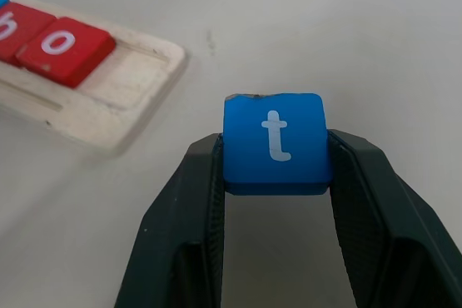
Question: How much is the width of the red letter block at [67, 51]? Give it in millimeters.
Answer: about 31 mm

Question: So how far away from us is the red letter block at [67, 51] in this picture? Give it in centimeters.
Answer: about 14.3 cm

